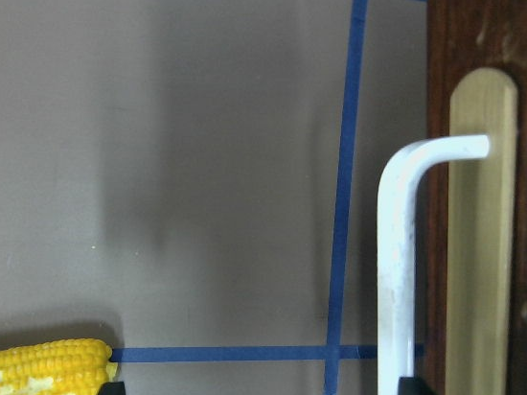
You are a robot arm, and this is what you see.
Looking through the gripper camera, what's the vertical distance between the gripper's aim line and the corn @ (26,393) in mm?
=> 37 mm down
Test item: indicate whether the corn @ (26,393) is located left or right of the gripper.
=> left
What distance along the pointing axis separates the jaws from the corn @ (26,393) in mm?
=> ~68 mm
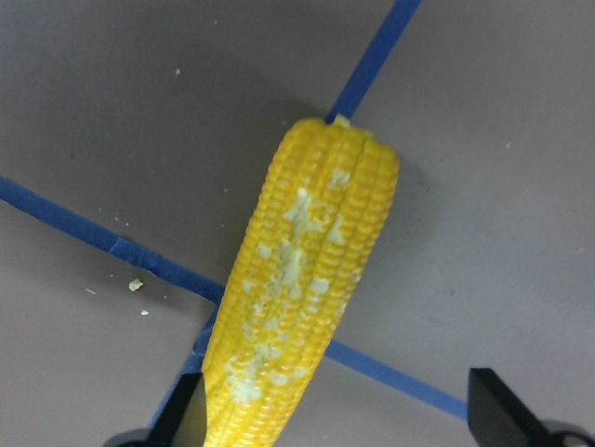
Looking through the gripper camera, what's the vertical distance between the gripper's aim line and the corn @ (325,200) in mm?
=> 66 mm up
